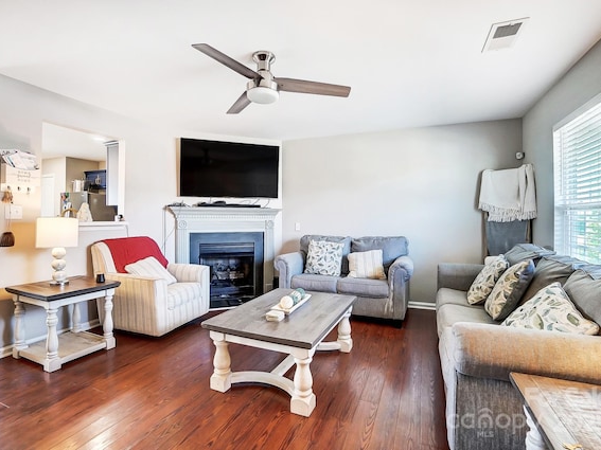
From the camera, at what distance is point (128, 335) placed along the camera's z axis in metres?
3.12

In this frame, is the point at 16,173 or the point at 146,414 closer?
the point at 146,414

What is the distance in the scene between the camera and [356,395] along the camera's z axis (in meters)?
2.10

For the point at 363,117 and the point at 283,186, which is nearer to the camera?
the point at 363,117

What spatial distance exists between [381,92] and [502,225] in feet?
6.94

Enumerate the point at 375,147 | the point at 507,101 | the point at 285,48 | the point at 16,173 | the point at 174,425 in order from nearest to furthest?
the point at 174,425 < the point at 285,48 < the point at 16,173 < the point at 507,101 < the point at 375,147

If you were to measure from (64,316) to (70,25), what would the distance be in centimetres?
260

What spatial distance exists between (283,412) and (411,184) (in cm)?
323

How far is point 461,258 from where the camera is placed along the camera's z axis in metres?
4.00

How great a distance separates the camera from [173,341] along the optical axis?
9.75 feet

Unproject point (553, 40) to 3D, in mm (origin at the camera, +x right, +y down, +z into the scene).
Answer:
(1688, -1230, 2121)

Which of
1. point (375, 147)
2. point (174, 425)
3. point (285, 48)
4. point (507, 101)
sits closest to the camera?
point (174, 425)

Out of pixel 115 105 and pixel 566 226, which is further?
pixel 115 105

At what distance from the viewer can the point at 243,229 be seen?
177 inches

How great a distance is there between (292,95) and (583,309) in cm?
271

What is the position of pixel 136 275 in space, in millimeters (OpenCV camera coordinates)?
(-1613, 499, 3049)

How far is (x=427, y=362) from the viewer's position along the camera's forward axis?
2594mm

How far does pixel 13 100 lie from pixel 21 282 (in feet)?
5.21

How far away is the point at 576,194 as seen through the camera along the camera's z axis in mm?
2565

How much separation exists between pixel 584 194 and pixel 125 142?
175 inches

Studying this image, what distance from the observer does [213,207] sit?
13.9 feet

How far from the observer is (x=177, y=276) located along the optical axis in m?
3.64

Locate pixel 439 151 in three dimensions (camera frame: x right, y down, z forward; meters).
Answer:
(1.78, -0.94, 4.05)
